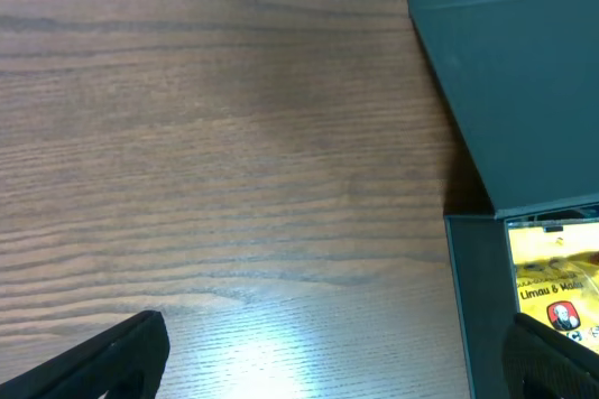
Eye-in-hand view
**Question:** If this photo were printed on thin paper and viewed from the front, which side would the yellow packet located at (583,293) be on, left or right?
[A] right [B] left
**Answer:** [A] right

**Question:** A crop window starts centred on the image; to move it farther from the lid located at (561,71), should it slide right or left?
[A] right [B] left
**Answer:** [B] left

